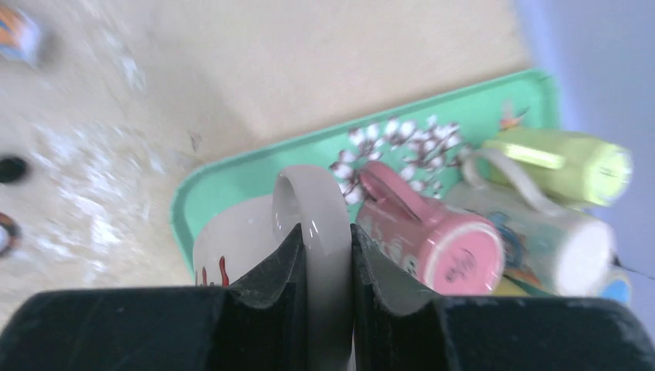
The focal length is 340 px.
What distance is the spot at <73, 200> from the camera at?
0.258 metres from the camera.
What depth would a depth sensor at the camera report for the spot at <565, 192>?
Roughly 0.324 metres from the viewpoint.
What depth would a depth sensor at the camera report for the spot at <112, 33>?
Approximately 0.243 metres.
